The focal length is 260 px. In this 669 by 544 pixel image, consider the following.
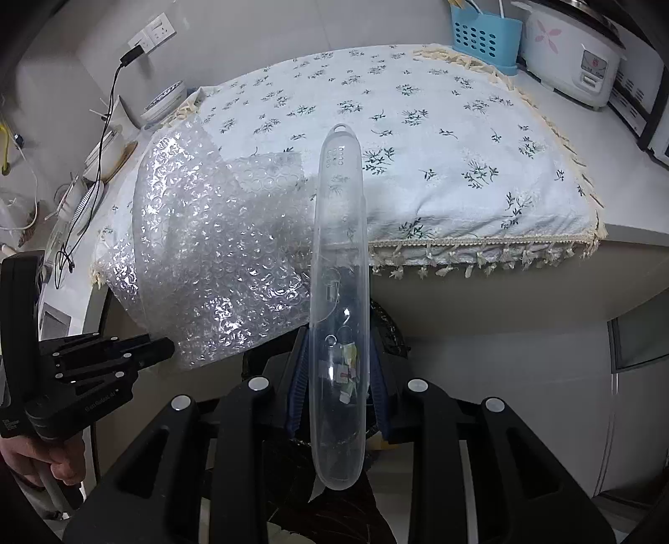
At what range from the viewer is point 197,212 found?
0.157 m

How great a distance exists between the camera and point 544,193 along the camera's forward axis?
0.197m

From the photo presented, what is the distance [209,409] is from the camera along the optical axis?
0.222 feet

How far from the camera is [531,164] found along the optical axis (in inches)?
8.57

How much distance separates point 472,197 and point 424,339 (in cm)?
82.1

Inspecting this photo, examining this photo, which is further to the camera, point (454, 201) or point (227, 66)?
point (227, 66)

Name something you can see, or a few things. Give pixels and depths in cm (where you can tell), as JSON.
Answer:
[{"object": "long clear plastic case", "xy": [341, 268]}, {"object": "black bag", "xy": [391, 330], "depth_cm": 39.6}, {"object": "white floral cloth", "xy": [439, 138], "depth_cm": 25.7}, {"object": "plugged cable", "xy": [101, 145]}, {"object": "blue basket", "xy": [485, 33]}, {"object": "rice cooker", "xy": [573, 55]}]

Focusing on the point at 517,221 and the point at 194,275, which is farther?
the point at 517,221

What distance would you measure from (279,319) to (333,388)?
0.287 feet

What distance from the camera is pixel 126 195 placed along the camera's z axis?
1.281 ft

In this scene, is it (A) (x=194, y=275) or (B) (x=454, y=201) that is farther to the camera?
(B) (x=454, y=201)

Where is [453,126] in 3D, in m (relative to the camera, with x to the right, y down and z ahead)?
(0.141, -0.183, 0.262)

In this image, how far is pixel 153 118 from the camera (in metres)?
0.452

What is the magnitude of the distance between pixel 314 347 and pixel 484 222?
196 mm

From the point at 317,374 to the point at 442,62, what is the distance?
0.564 m

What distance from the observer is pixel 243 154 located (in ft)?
1.044

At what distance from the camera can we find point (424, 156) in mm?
248

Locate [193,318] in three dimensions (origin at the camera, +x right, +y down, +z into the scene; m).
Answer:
(-0.114, 0.035, 0.174)
